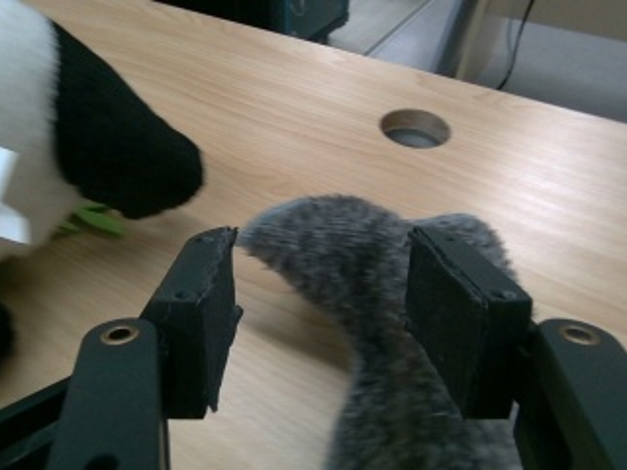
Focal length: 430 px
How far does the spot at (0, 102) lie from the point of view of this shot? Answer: Roughly 13.5 cm.
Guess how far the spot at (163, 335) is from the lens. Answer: Maybe 7.0 cm.
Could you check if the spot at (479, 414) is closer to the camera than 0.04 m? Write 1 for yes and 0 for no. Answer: 0
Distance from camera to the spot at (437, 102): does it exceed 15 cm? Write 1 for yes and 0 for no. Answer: 1
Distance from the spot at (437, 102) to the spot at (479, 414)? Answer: They're about 29.3 cm apart.
